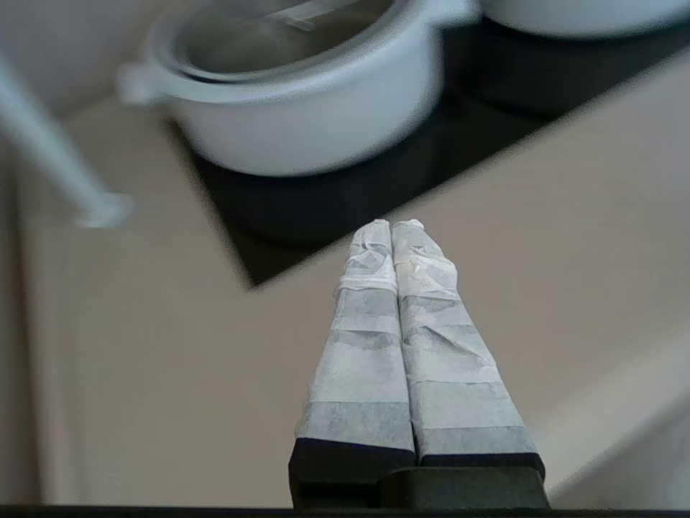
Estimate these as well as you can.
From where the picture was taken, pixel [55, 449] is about 38.7 cm away.
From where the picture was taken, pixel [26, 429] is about 41.1 cm away.
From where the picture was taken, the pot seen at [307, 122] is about 45.8 cm away.
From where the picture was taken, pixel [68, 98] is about 69.4 cm away.
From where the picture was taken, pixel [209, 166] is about 58.4 cm away.
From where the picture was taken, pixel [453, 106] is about 56.3 cm away.
